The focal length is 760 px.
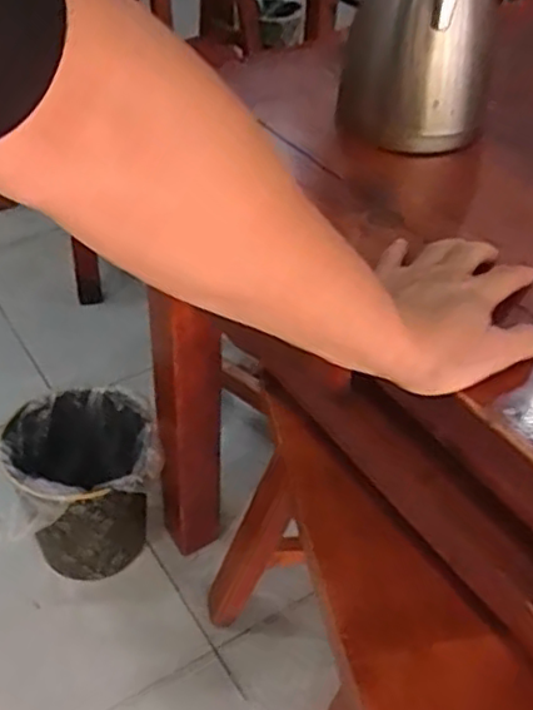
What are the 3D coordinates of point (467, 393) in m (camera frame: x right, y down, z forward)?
(0.125, 0.024, 0.484)

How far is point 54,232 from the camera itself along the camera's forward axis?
5.973ft

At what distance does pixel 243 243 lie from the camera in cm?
37.5

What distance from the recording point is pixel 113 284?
5.495 ft

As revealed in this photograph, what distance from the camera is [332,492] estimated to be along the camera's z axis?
81.5 centimetres

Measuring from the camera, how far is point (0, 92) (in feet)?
0.87

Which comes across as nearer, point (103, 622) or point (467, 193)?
point (467, 193)

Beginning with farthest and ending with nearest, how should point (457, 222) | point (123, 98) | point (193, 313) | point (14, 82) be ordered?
point (193, 313), point (457, 222), point (123, 98), point (14, 82)

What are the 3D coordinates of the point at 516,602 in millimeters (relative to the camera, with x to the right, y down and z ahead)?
(176, 176, 546)

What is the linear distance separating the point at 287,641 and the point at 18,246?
1.20 metres

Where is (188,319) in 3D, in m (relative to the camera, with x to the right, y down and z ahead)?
(-0.090, -0.040, 0.870)

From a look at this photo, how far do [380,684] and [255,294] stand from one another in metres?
0.41

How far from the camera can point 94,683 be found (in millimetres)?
1084

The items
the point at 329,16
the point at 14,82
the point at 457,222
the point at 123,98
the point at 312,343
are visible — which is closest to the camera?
the point at 14,82

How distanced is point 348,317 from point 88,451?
2.729 ft

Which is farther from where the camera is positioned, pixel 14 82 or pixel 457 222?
pixel 457 222

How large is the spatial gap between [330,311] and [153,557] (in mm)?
911

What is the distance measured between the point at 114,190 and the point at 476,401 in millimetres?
272

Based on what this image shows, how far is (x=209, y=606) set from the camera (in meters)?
1.16

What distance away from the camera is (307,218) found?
39.6cm

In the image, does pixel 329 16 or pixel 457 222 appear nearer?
pixel 457 222

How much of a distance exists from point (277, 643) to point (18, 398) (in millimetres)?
763

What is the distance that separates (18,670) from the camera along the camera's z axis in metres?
1.10
